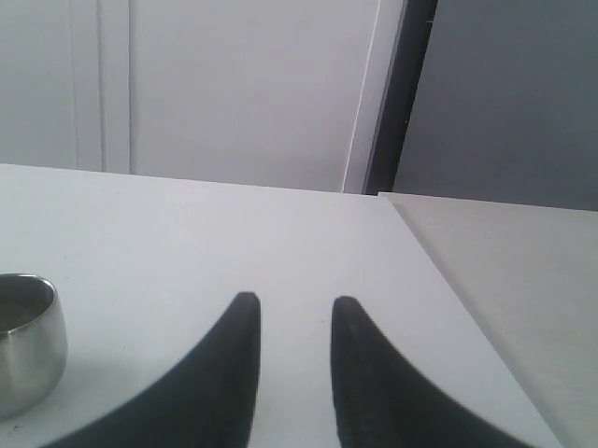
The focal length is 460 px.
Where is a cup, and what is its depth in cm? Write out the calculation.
Position in the image: (28, 347)
Edge pixels: (34, 275), (34, 404)
Apparent size = 404 - 275 = 129 px
True size ~ 9.1 cm
Depth = focal length * true size / apparent size = 460 * 9.1 / 129 = 32.4 cm
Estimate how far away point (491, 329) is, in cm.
49.0
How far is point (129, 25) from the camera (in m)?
0.829
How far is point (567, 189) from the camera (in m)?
0.942
